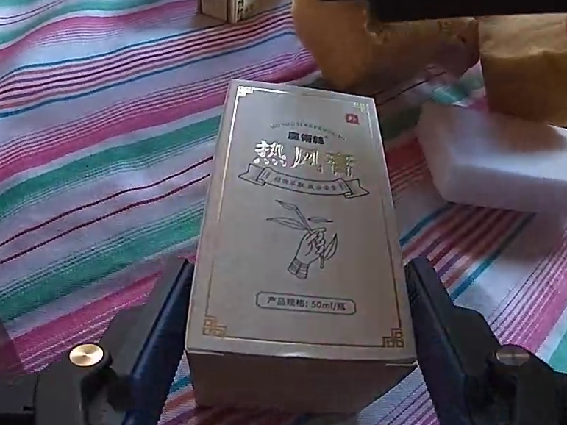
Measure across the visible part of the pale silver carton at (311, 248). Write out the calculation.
Actual size ≈ 4.9 cm
Opposite edges: (198, 241), (401, 255)
Size in the image = √((401 − 198)² + (255 − 241)²) = 203 px
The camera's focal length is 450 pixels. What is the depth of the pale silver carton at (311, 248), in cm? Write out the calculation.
Depth = focal length × actual size / size in the image = 450 × 4.9 / 203 = 10.9 cm
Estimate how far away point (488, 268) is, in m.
0.17
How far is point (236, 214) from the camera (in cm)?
10.9
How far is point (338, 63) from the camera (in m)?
0.21
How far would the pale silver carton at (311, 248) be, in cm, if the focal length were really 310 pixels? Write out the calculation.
Depth = focal length × actual size / size in the image = 310 × 4.9 / 203 = 7.5 cm
